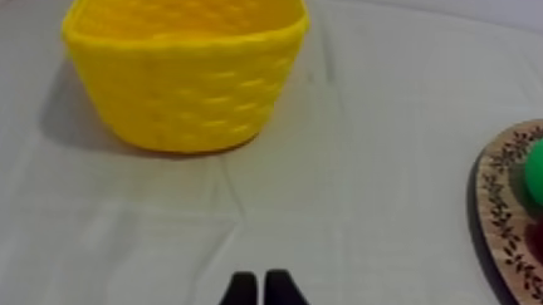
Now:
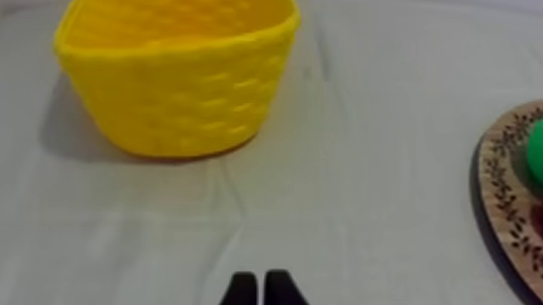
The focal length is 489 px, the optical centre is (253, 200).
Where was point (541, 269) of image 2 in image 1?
[532, 288]
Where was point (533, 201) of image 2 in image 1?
[528, 220]
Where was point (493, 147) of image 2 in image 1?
[492, 163]
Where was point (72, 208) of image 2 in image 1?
[68, 197]
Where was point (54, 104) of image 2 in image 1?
[56, 91]
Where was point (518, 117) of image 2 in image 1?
[518, 135]
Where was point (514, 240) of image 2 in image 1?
[508, 257]
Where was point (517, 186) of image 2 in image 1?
[513, 204]
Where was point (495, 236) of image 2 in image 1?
[489, 252]
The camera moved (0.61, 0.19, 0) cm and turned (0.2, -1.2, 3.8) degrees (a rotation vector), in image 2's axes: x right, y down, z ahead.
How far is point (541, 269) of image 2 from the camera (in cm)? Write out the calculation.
Same point in image 1: (532, 288)
Lens distortion: too large to triangulate
Depth ≈ 31.4 cm
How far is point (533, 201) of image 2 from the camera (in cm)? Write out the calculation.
Same point in image 1: (528, 220)
Lens distortion: too large to triangulate
Depth ≈ 36.5 cm
